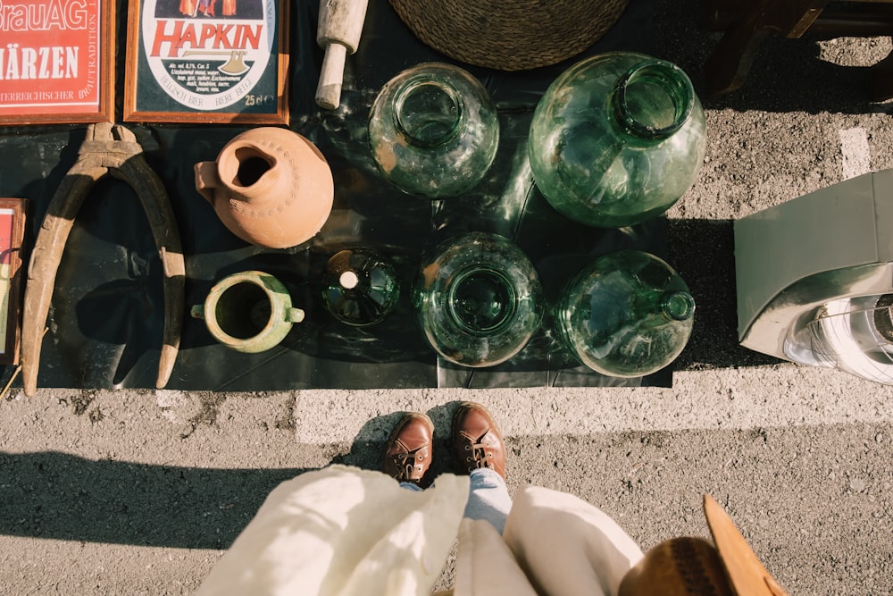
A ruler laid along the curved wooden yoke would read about 0.57 m.
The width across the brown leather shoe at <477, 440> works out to 0.11 m.
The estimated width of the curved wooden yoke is 0.30 m.
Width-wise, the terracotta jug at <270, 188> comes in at 0.25 m.
